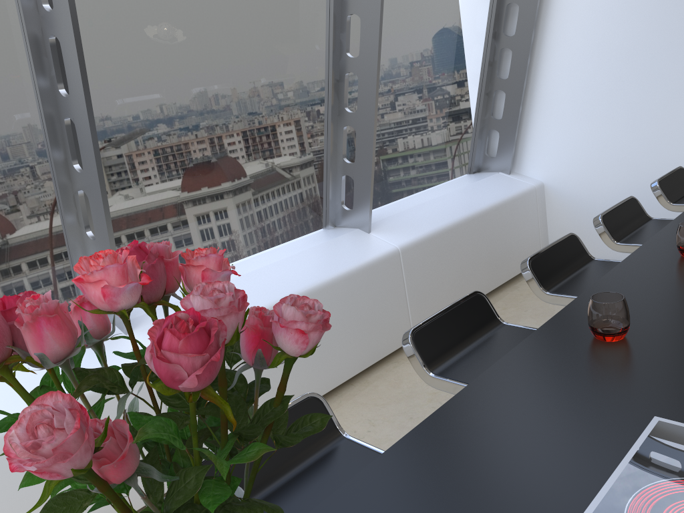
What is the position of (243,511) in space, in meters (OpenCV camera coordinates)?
(-0.09, 0.23, 0.54)

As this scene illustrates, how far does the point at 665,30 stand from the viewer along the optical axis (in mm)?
3556

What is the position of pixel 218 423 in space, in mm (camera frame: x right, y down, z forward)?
(-140, 189, 671)

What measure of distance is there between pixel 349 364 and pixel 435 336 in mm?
1499

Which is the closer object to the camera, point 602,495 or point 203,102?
point 602,495

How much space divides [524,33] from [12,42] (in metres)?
3.23

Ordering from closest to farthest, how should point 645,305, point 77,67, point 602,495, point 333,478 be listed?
1. point 602,495
2. point 333,478
3. point 645,305
4. point 77,67

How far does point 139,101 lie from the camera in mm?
2562

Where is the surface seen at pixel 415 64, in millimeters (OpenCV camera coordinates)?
(470, -1224, 3775)

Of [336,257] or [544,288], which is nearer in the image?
[544,288]

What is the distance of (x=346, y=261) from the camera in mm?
3223

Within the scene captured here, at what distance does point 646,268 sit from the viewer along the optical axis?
1859 mm

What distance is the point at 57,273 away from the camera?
2571mm

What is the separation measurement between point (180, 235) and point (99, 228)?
0.59 meters

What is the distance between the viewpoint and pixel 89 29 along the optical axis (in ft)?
7.59

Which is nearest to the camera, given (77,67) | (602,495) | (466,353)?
(602,495)

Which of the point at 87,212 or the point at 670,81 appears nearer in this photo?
the point at 87,212

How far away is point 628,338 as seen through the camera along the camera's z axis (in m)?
1.44

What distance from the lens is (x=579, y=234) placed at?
436 centimetres

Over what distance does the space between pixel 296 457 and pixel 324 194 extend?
7.78 ft

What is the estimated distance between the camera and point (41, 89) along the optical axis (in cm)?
224

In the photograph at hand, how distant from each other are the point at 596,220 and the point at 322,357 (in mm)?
1464

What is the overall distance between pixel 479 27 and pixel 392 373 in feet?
8.12
